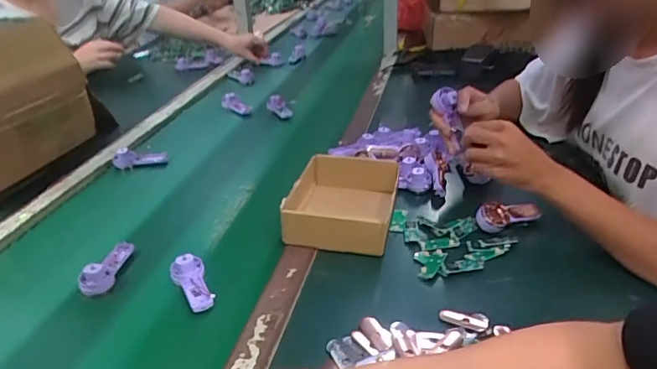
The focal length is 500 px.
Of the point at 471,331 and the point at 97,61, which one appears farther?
the point at 97,61

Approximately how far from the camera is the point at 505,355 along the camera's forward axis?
369 millimetres

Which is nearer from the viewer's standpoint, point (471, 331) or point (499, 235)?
point (471, 331)

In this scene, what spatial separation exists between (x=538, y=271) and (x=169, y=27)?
3.589 ft

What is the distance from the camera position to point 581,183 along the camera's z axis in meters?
0.635

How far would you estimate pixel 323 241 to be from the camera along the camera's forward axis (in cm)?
63.2

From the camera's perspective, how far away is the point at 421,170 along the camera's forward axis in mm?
760

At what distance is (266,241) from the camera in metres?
0.622

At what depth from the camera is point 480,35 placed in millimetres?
1442

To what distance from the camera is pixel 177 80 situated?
4.208ft

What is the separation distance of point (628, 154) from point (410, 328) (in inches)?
15.57

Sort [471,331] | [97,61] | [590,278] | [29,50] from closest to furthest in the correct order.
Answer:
[471,331] < [590,278] < [29,50] < [97,61]

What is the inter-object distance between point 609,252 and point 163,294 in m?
0.543

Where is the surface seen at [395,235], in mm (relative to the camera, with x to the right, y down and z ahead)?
(91, 68, 676)

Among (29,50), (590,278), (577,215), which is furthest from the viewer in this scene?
(29,50)

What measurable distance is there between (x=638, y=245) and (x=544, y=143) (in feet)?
1.159

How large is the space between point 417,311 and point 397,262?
8.6 cm

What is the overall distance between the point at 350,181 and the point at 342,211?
0.060 m

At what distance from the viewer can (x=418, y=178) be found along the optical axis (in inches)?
29.97

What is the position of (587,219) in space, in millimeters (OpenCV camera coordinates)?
(328, 44, 635)

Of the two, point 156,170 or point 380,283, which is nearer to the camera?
point 380,283

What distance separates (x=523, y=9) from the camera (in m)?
1.384

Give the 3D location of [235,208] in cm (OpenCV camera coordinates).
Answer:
(-14.0, 3.6, 75.2)
